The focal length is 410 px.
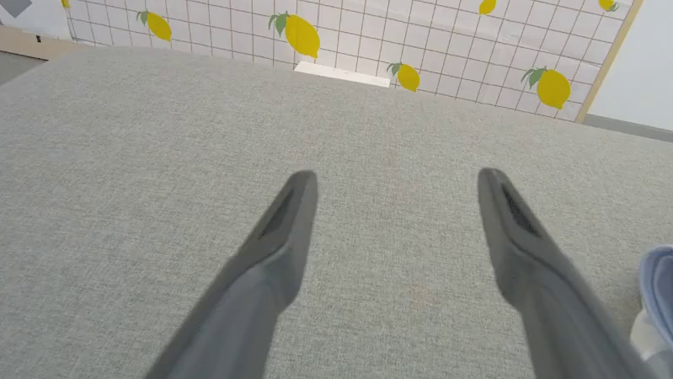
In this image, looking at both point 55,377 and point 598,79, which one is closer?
point 55,377

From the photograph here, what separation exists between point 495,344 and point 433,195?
4.42 inches

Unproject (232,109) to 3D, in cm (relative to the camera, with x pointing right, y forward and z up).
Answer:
(-9.0, 36.4, 7.1)

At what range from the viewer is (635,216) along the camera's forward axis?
0.298 m

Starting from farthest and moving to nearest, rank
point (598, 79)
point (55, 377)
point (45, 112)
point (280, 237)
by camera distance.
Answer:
point (598, 79) → point (45, 112) → point (55, 377) → point (280, 237)

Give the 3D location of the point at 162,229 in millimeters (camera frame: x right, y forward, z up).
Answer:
(-101, 255, -23)

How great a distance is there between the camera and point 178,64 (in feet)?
1.433

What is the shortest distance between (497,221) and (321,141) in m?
0.256

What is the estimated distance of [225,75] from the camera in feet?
1.385

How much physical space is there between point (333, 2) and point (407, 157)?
2.158ft

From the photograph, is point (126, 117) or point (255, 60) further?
point (255, 60)

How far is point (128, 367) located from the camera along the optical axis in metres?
0.199

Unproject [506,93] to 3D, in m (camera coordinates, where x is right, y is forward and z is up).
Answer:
(0.403, 0.919, 0.229)

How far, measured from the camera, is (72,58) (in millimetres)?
444

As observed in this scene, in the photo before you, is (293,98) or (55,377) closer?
(55,377)

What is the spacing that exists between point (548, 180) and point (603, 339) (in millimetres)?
298

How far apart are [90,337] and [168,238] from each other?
62 mm

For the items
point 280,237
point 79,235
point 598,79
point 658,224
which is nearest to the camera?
point 280,237

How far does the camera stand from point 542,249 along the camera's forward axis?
76mm

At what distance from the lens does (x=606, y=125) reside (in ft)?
3.592

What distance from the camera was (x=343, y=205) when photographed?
0.280 m

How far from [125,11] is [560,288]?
1.134 metres

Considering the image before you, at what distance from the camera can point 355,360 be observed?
20.5cm
